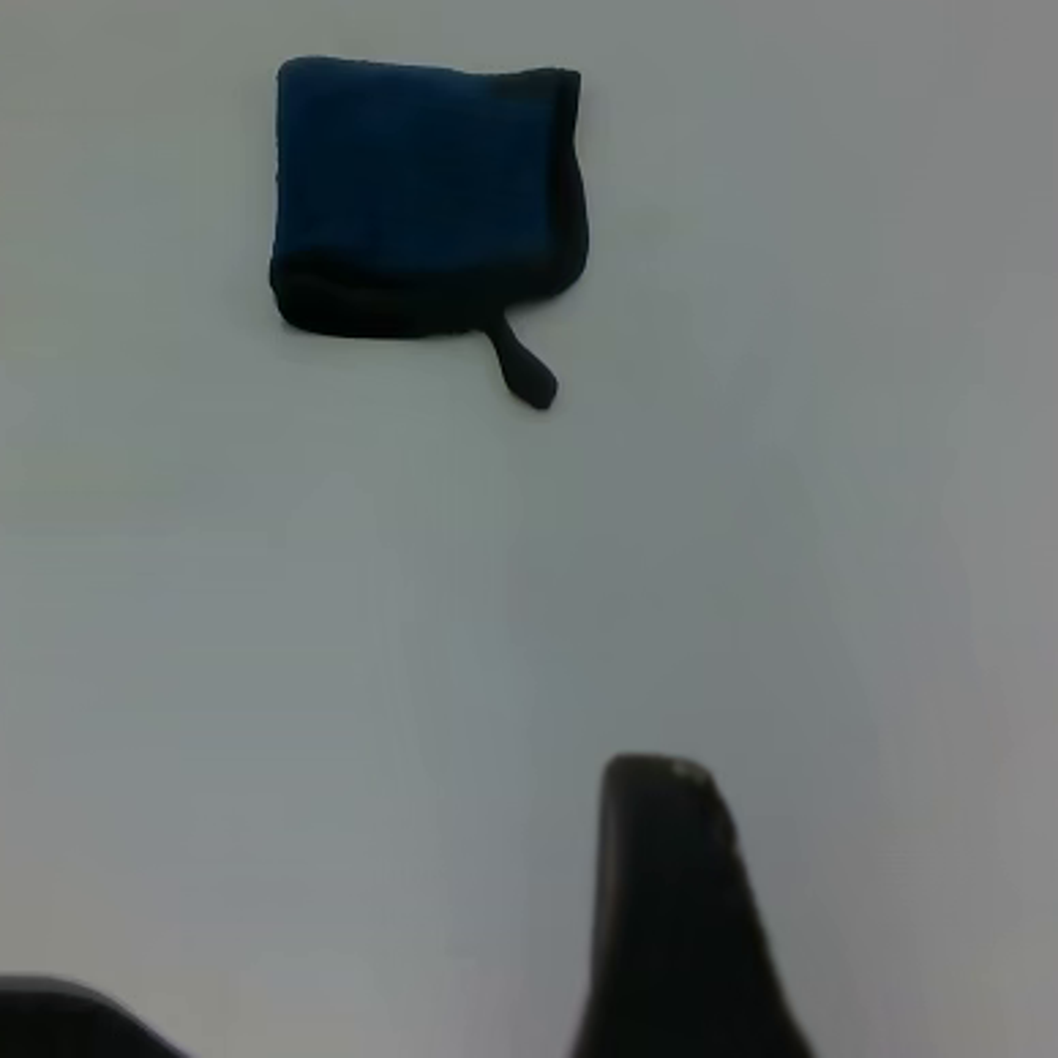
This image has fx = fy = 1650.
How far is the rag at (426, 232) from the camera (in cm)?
57.8
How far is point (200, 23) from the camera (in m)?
0.657
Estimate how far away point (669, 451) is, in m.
0.544
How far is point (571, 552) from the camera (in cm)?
52.6
